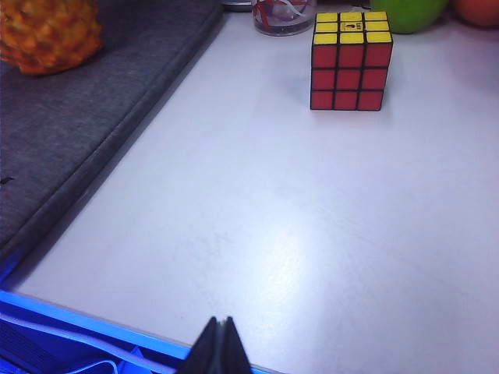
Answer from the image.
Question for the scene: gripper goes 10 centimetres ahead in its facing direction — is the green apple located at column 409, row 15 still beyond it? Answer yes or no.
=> yes
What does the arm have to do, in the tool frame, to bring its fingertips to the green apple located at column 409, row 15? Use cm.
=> Move the gripper 15.7 centimetres right, 4.1 centimetres up and 33.1 centimetres forward.
